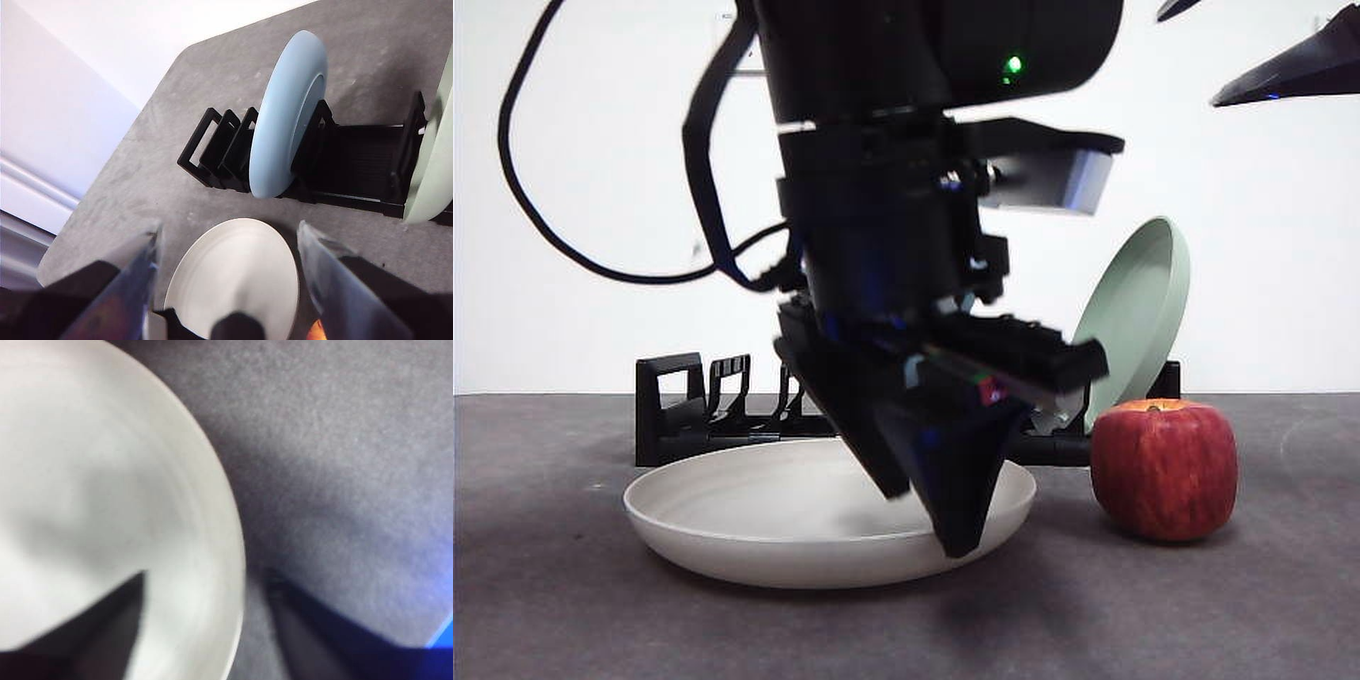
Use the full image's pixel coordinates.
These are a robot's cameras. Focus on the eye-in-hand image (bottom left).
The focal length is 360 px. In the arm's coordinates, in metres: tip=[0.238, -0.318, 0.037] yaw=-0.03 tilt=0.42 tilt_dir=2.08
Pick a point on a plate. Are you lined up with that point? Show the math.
Plate: pixel (66, 500)
Spot straight below the gripper: (213, 575)
Error right in the image ≈ -0.065 m
Error up in the image ≈ 0.031 m
Image right, in the arm's axes = (cos(yaw), sin(yaw)) = (cos(-0.03), sin(-0.03)) = (1.000, -0.030)
Image up, in the arm's axes = (-sin(yaw), cos(yaw)) = (0.030, 1.000)
Move = error right × image right + error up × image up = -0.065 × (1.000, -0.030) + 0.031 × (0.030, 1.000) = (-0.064, 0.033) m
Target = tip + move = (0.238, -0.318) + (-0.064, 0.033) = (0.174, -0.285) m
Distance to move = √((-0.064)² + 0.033²) = 0.072 m
Lined up (within 0.02 m)? 0.072 ≥ 0.02, so no
